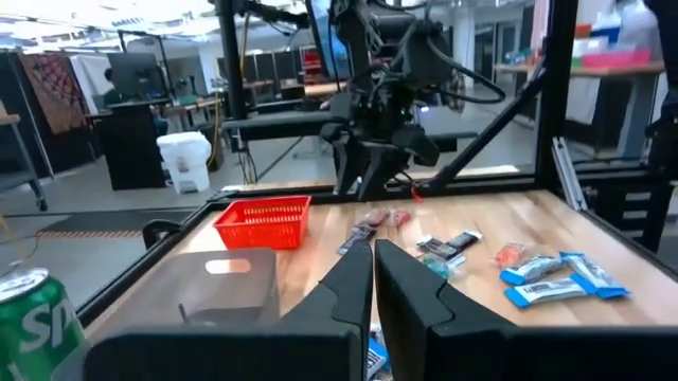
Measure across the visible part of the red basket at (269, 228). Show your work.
Actual span ≈ 15.7 cm
Opposite edges: (214, 222), (306, 222)
Span in the image = 306 - 214 = 92 px
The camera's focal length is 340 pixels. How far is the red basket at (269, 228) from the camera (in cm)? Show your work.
Distance from the camera = focal length * actual span / span in the image = 340 * 15.7 / 92 = 58.0 cm
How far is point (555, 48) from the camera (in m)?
0.609
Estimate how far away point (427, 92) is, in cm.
43.4
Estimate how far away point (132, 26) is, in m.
4.392
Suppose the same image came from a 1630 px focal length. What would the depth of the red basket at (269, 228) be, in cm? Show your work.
Distance from the camera = focal length * actual span / span in the image = 1630 * 15.7 / 92 = 278.2 cm
